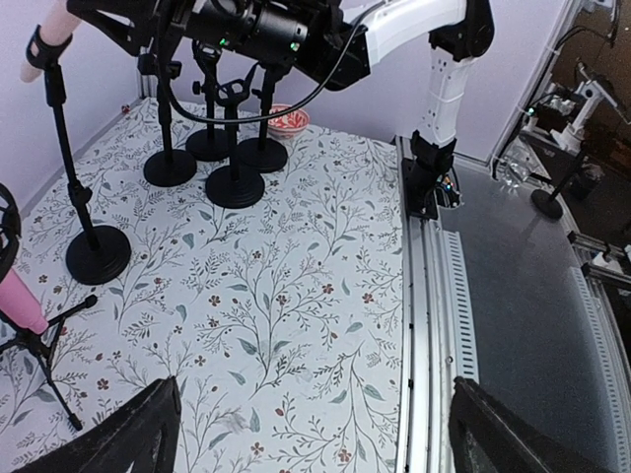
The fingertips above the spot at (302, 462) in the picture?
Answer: yes
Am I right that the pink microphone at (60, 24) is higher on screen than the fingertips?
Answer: yes
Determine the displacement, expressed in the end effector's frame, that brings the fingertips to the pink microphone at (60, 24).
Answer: left by 22.4 centimetres; up by 16.8 centimetres; forward by 19.6 centimetres
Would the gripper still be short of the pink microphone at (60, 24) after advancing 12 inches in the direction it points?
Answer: no
